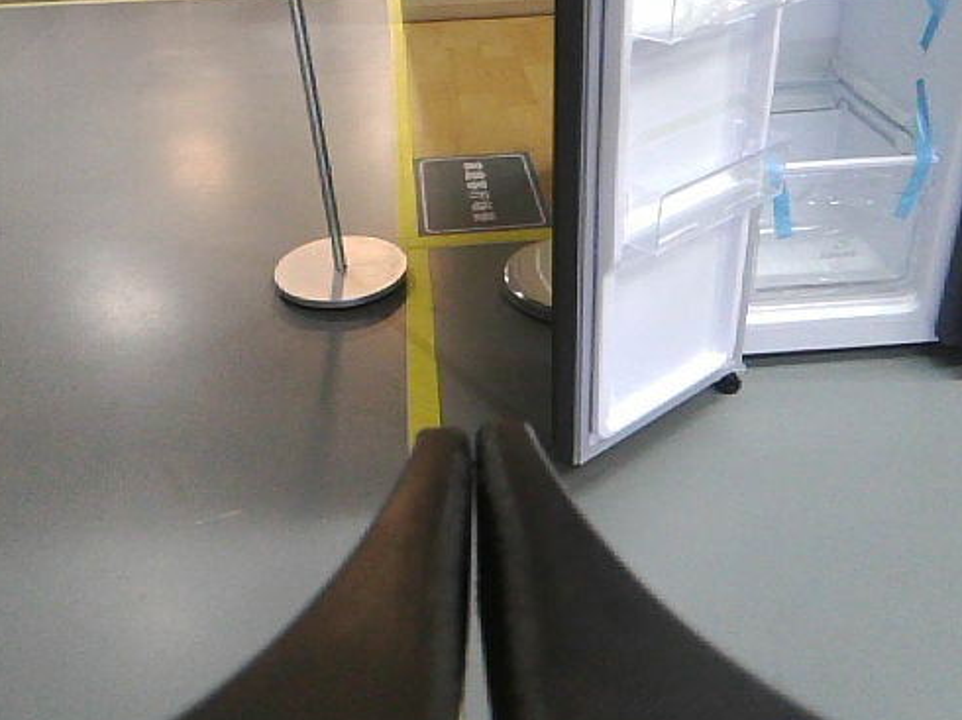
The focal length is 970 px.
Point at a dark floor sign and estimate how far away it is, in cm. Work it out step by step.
Pixel: (478, 191)
Edges: (420, 196), (539, 189)
Size in the image = √((539 - 420)² + (196 - 189)²) = 119 px
True size ≈ 28.8 cm
Distance from the camera = focal length × true size / size in the image = 970 × 28.8 / 119 = 234.8 cm
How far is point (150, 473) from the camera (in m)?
1.49
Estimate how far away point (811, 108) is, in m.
1.86
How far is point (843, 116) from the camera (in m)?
1.83
